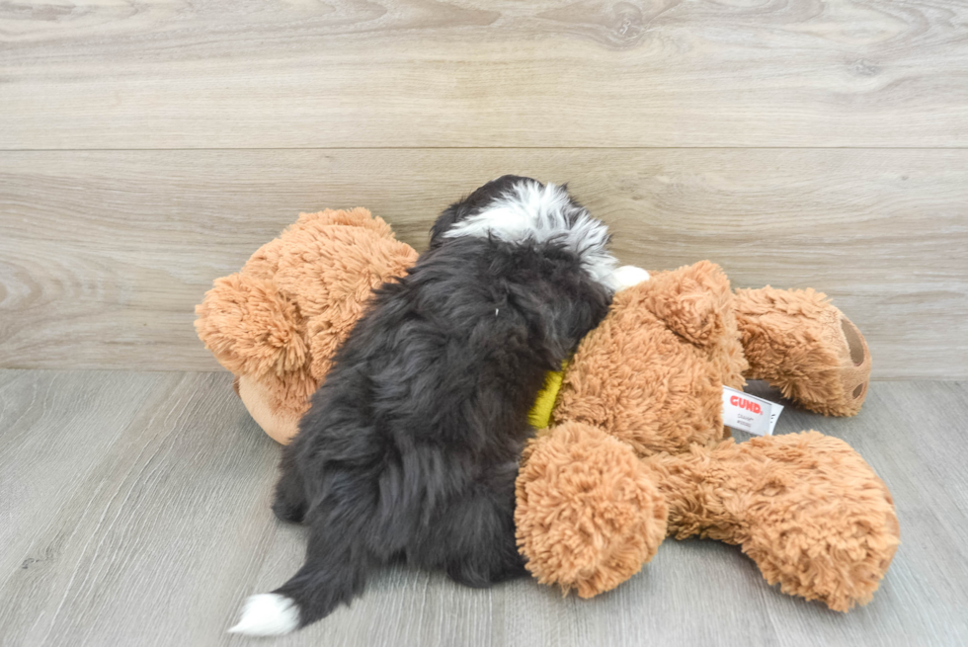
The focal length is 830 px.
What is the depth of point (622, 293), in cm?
48.1
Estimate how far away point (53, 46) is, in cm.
56.4
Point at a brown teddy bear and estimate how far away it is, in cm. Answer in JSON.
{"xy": [610, 411], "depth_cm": 46.2}
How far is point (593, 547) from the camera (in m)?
0.400
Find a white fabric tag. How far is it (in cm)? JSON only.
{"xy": [750, 412], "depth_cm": 51.3}
